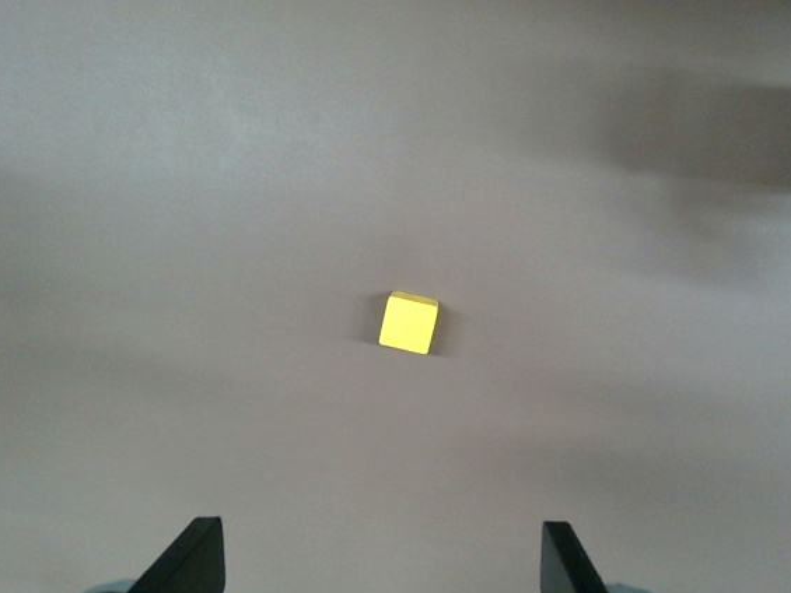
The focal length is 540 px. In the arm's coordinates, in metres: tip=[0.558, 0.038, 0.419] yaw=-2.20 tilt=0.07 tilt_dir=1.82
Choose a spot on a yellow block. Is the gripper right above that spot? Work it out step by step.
Yellow block: at (409, 320)
Spot straight below the gripper: (425, 334)
Gap right in the image ≈ -0.016 m
Gap up in the image ≈ 0.013 m
Image right, in the arm's axes = (cos(yaw), sin(yaw)) = (cos(-2.20), sin(-2.20)) = (-0.589, -0.808)
Image up, in the arm's axes = (-sin(yaw), cos(yaw)) = (0.808, -0.589)
Move = gap right · image right + gap up · image up = -0.016 · (-0.589, -0.808) + 0.013 · (0.808, -0.589) = (0.020, 0.005) m
New position = tip + move = (0.558, 0.038) + (0.020, 0.005) = (0.578, 0.043) m
Length of the move = √(0.020² + 0.005²) = 0.021 m
Lined up (within 0.02 m)? 0.021 ≥ 0.02, so no
